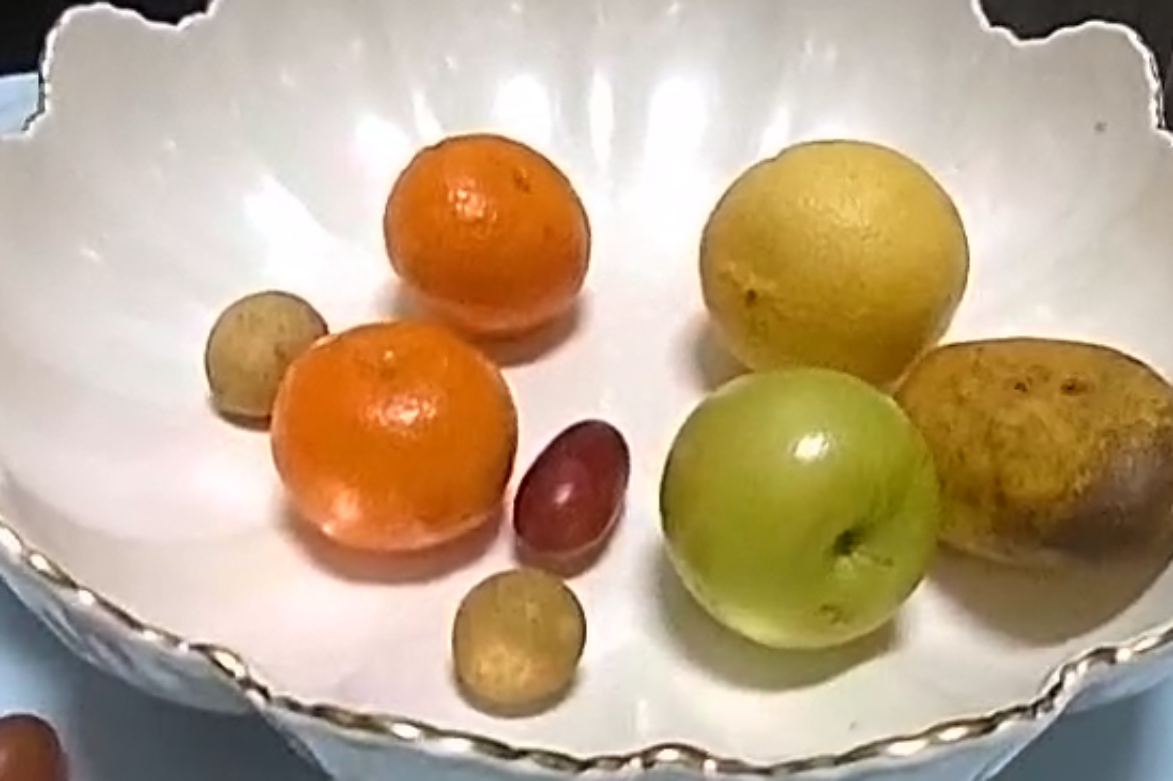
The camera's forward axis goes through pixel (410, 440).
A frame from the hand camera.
quick one: x, y, z of the green apple from the camera in metres? axes x right, y down, z forward.
[0.058, 0.002, 0.205]
